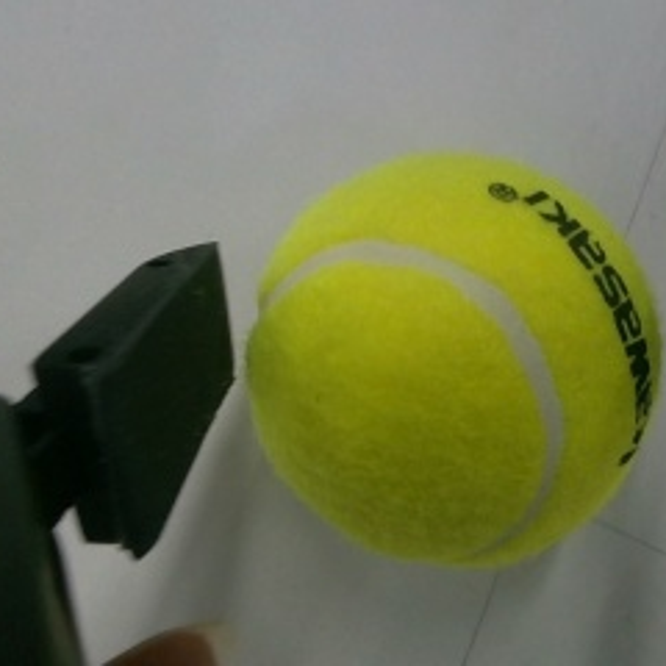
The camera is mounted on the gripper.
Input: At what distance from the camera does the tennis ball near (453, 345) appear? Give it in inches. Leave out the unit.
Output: 2.8
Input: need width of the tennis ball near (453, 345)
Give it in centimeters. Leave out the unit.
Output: 5.6
